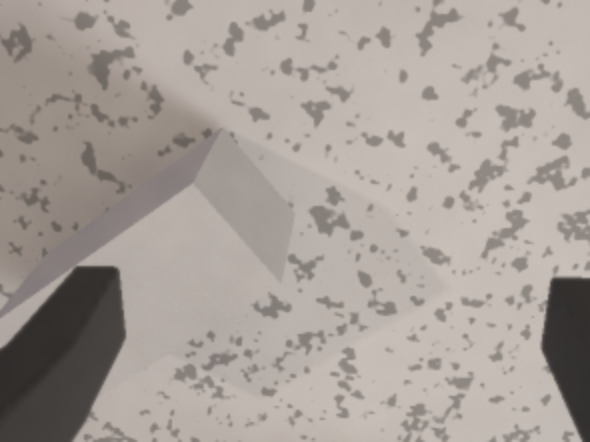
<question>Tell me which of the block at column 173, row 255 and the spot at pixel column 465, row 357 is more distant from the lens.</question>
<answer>the spot at pixel column 465, row 357</answer>
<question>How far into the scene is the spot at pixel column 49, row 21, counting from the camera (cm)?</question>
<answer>25.6 cm</answer>
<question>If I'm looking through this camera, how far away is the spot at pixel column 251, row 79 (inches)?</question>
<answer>10.2 in</answer>
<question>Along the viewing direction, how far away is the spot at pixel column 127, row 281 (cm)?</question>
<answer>24.4 cm</answer>
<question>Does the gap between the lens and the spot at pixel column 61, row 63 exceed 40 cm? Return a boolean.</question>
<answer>false</answer>
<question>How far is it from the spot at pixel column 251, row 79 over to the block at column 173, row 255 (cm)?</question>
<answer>7.1 cm</answer>
